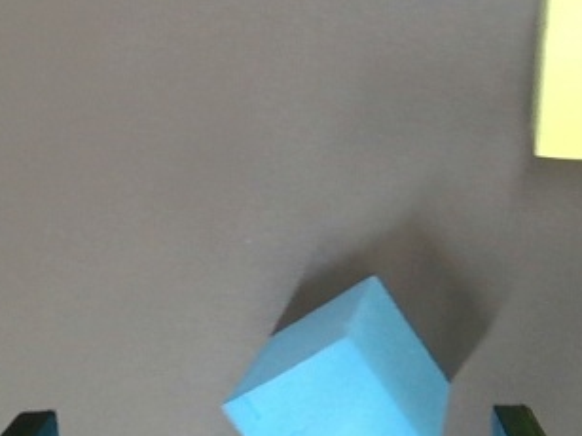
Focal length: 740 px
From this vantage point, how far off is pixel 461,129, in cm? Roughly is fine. ~29 cm
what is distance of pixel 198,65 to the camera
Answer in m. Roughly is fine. ~0.31 m
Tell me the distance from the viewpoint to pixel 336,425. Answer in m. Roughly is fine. ~0.29 m
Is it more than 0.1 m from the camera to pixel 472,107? yes
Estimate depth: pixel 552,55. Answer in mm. ~220 mm
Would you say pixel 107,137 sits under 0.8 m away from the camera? yes
